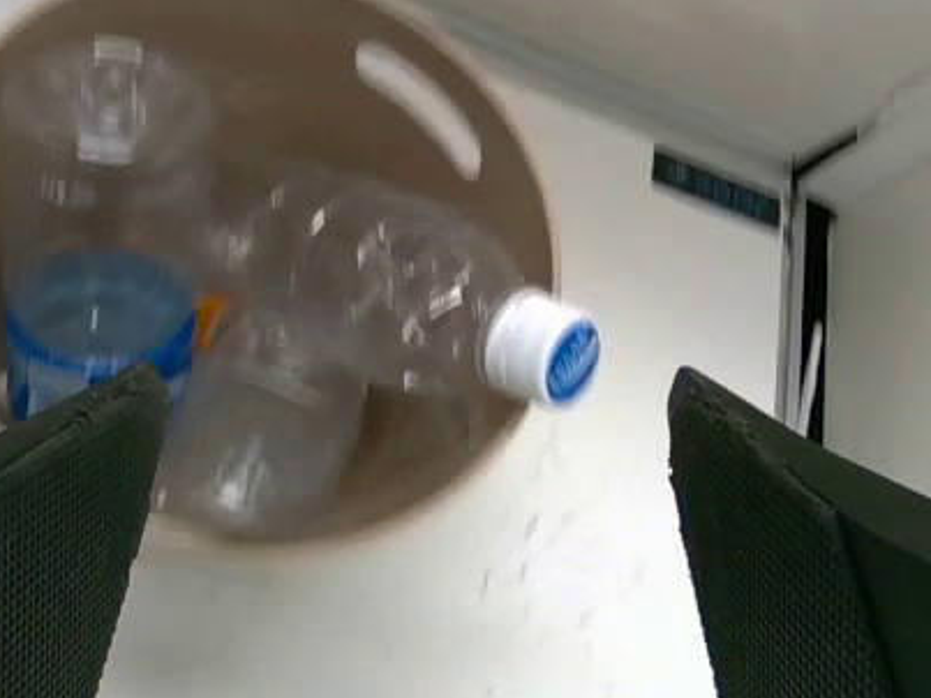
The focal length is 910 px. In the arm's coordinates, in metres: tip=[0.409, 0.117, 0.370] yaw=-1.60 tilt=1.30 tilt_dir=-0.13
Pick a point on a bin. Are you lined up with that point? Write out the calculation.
Bin: pixel (287, 19)
Where the gripper would land if lowered straight down: (209, 568)
Gap right in the picture: about -0.014 m (measured parallel to the ground, though from here the point appears right of the landing spot)
Gap up in the picture: about 0.153 m
Picture right, in the arm's axes = (cos(yaw), sin(yaw)) = (cos(-1.60), sin(-1.60)) = (-0.029, -1.000)
Picture up, in the arm's axes = (-sin(yaw), cos(yaw)) = (1.000, -0.029)
Move = gap right * picture right + gap up * picture up = -0.014 * (-0.029, -1.000) + 0.153 * (1.000, -0.029) = (0.153, 0.010) m
New position = tip + move = (0.409, 0.117) + (0.153, 0.010) = (0.562, 0.127) m
Distance to move = sqrt(0.153^2 + 0.010^2) = 0.153 m
Lined up (within 0.02 m)? 0.153 >= 0.02, so no
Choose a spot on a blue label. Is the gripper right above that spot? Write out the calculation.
Blue label: pixel (102, 322)
Where the gripper would land if lowered straight down: (209, 568)
Gap right in the picture: about -0.058 m
Gap up in the picture: about 0.054 m
Picture right, in the arm's axes = (cos(yaw), sin(yaw)) = (cos(-1.60), sin(-1.60)) = (-0.029, -1.000)
Picture up, in the arm's axes = (-sin(yaw), cos(yaw)) = (1.000, -0.029)
Move = gap right * picture right + gap up * picture up = -0.058 * (-0.029, -1.000) + 0.054 * (1.000, -0.029) = (0.056, 0.056) m
New position = tip + move = (0.409, 0.117) + (0.056, 0.056) = (0.465, 0.173) m
Distance to move = sqrt(0.056^2 + 0.056^2) = 0.079 m
Lined up (within 0.02 m)? 0.079 >= 0.02, so no
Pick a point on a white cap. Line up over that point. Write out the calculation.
White cap: pixel (539, 347)
Where the gripper would land if lowered straight down: (209, 568)
Gap right in the picture: about 0.067 m
Gap up in the picture: about 0.044 m
Picture right, in the arm's axes = (cos(yaw), sin(yaw)) = (cos(-1.60), sin(-1.60)) = (-0.029, -1.000)
Picture up, in the arm's axes = (-sin(yaw), cos(yaw)) = (1.000, -0.029)
Move = gap right * picture right + gap up * picture up = 0.067 * (-0.029, -1.000) + 0.044 * (1.000, -0.029) = (0.042, -0.068) m
New position = tip + move = (0.409, 0.117) + (0.042, -0.068) = (0.451, 0.049) m
Distance to move = sqrt(0.042^2 + (-0.068)^2) = 0.080 m
Already lined up (within 0.02 m)? 0.080 >= 0.02, so no
